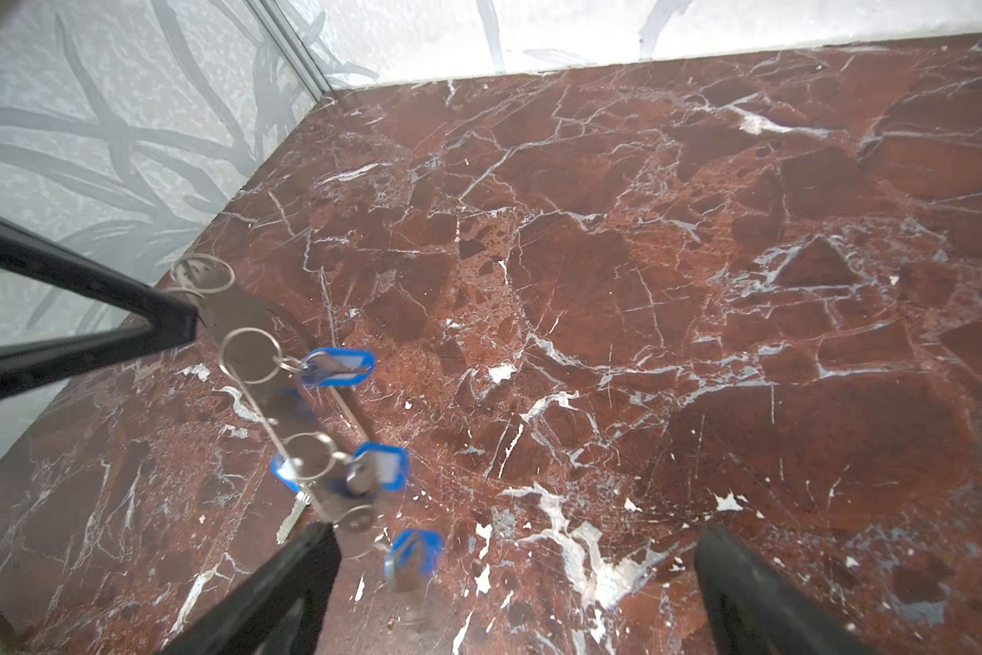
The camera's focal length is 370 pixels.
Input: which way does the marble seen at (689, 285) need to move to get to the silver key seen at (296, 510)? left or right?
Output: Left
Input: In the image, to move the marble seen at (689, 285) to the silver key seen at (296, 510), is the direction down or up?
Output: Down
